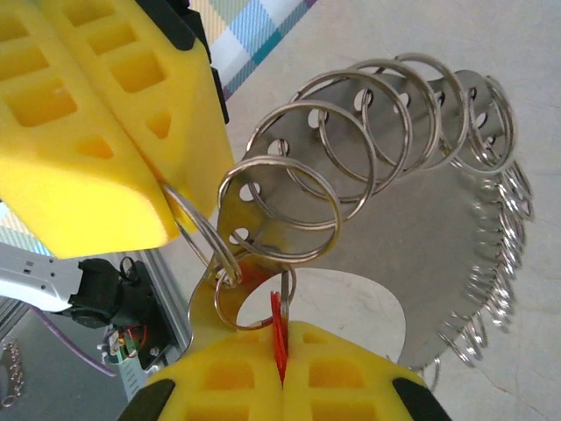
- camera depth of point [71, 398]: 58.4 centimetres.
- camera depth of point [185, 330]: 51.2 centimetres.
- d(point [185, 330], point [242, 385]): 48.1 centimetres.
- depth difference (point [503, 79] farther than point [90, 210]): 36.2 centimetres.
